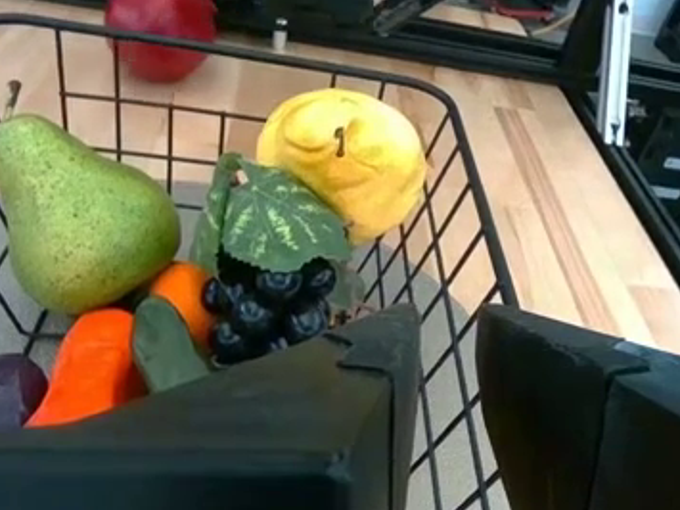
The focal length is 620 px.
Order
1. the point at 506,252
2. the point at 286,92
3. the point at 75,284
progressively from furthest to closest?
the point at 286,92 > the point at 506,252 > the point at 75,284

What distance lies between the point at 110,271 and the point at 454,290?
0.701 ft

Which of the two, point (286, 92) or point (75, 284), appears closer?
point (75, 284)

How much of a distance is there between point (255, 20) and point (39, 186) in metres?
0.37

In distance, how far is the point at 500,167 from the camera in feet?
1.67

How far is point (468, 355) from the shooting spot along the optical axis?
13.61 inches

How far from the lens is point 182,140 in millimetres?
469

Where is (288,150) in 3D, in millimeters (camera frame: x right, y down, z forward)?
(-21, -44, 262)

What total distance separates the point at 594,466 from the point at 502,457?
29 mm

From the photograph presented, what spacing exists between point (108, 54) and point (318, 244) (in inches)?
15.08

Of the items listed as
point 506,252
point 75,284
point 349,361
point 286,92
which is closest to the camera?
point 349,361

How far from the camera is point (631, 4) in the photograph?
576mm

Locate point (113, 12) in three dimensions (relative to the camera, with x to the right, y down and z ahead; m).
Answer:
(-0.166, -0.179, 0.464)

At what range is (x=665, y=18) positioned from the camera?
3275 mm

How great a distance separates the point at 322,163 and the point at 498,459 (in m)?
0.18

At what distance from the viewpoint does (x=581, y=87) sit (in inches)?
25.15

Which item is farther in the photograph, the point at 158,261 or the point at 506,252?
the point at 506,252

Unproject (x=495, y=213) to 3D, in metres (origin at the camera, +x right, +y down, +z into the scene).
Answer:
(0.118, -0.031, 0.459)

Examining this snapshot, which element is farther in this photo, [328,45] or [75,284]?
[328,45]

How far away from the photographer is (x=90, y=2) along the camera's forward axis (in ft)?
1.90

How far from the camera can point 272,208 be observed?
0.791ft

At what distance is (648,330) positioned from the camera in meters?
0.39

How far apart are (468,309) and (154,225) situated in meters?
0.20
